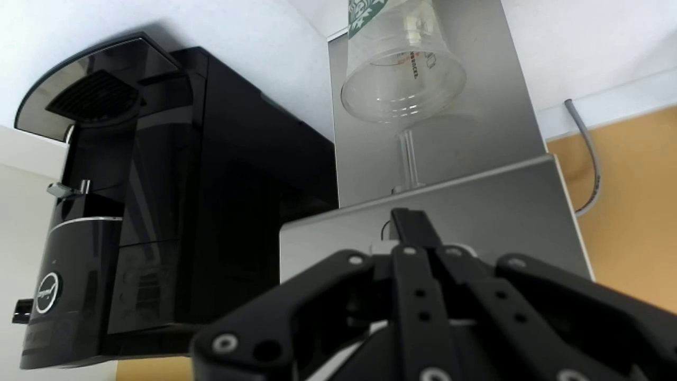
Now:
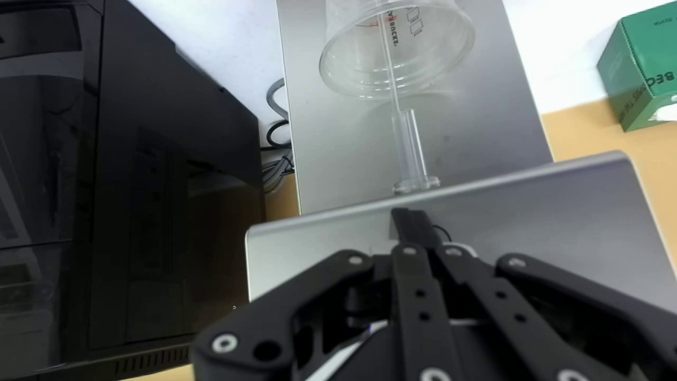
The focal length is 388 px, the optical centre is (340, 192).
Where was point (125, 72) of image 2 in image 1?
[222, 117]
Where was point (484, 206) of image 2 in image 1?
[442, 202]
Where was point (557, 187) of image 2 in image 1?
[496, 186]
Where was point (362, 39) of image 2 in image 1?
[382, 75]
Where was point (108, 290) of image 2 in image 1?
[204, 275]
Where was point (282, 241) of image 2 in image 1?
[304, 232]
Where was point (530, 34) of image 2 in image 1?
[586, 45]
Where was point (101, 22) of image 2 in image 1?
[206, 83]
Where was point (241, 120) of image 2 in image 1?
[318, 147]
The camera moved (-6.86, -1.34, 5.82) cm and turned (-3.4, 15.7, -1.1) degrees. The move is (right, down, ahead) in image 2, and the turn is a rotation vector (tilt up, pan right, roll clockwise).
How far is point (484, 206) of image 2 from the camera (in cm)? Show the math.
Same point in image 1: (442, 202)
Lens distortion: small
Without the rotation = (442, 202) rotated by (3.4, -15.7, 1.1) degrees = (333, 180)
Disparity in x = 333 - 484 = -151 px
Pixels from centre = 333 - 340 = -7 px
Depth = (focal length * move right - pixels from centre * move ahead) / disparity = (388 * (-6.86) - (-7) * 5.82) / (-151) = (-2661.68 - (-40.74)) / (-151) = -2620.94 / (-151) = 17.4 cm
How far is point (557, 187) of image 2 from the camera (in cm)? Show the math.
Same point in image 1: (496, 186)
Lens distortion: small
Without the rotation = (496, 186) rotated by (3.4, -15.7, 1.1) degrees = (383, 166)
Disparity in x = 383 - 557 = -174 px
Pixels from centre = 383 - 340 = 43 px
Depth = (focal length * move right - pixels from centre * move ahead) / disparity = (388 * (-6.86) - 43 * 5.82) / (-174) = (-2661.68 - 250.26) / (-174) = -2911.94 / (-174) = 16.7 cm
